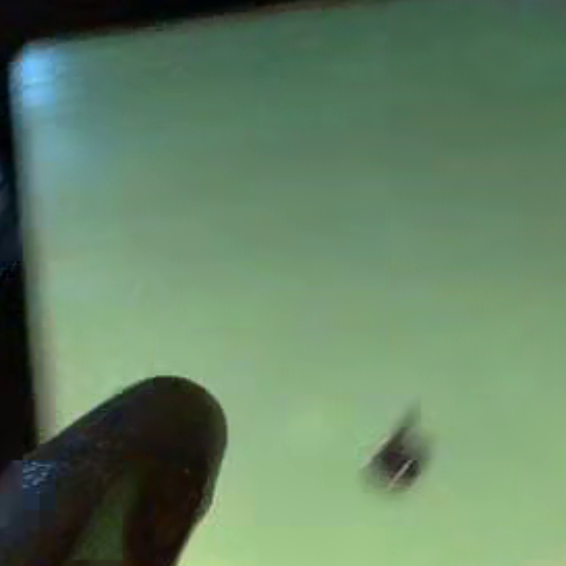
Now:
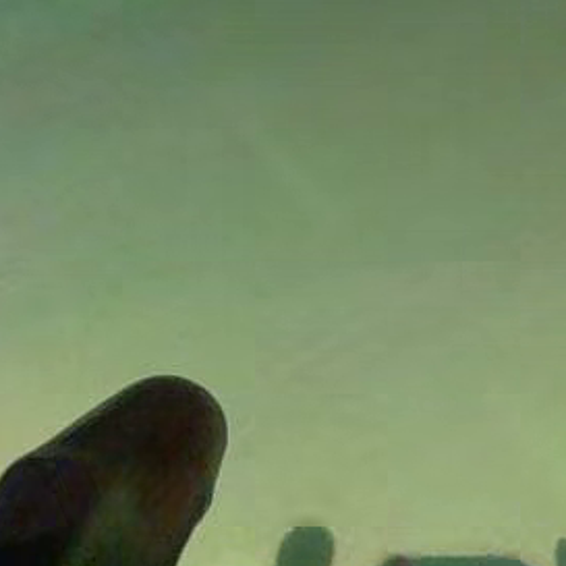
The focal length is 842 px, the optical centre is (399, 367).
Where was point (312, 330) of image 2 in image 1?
[386, 300]
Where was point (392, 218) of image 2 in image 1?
[452, 248]
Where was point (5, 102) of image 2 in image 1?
[219, 165]
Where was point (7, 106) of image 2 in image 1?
[220, 167]
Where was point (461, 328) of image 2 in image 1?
[481, 309]
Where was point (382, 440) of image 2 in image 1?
[417, 359]
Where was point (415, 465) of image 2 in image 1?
[435, 374]
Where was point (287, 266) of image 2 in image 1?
[378, 266]
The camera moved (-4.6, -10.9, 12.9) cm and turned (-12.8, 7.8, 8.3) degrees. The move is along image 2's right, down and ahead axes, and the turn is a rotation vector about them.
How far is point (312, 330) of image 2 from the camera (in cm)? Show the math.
Same point in image 1: (386, 300)
Lens distortion: small
Without the rotation = (386, 300) rotated by (12.8, -7.8, -8.3) degrees = (243, 114)
Disparity in y = 114 − 330 = -216 px
Pixels from centre = 114 − 367 = -253 px
Depth = (focal length × move down − pixels from centre × move ahead) / disparity = (842 × (-10.9) − (-253) × 12.9) / (-216) = (-9177.8 − (-3263.7)) / (-216) = -5914.1 / (-216) = 27.4 cm
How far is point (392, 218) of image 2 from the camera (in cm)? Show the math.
Same point in image 1: (452, 248)
Lens distortion: small
Without the rotation = (452, 248) rotated by (12.8, -7.8, -8.3) degrees = (304, 48)
Disparity in y = 48 − 218 = -170 px
Pixels from centre = 48 − 367 = -319 px
Depth = (focal length × move down − pixels from centre × move ahead) / disparity = (842 × (-10.9) − (-319) × 12.9) / (-170) = (-9177.8 − (-4115.1)) / (-170) = -5062.7 / (-170) = 29.8 cm
